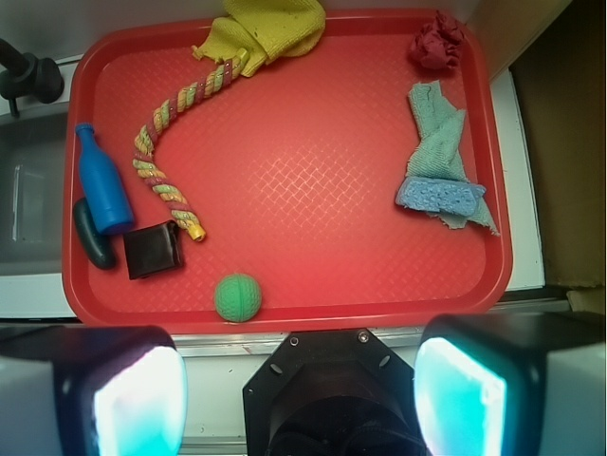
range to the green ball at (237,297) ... 0.273 metres
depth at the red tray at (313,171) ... 0.315 metres
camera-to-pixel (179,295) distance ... 0.304 metres
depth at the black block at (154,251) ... 0.294 metres
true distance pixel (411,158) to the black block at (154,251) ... 0.265 metres
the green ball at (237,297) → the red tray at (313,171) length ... 0.143 metres
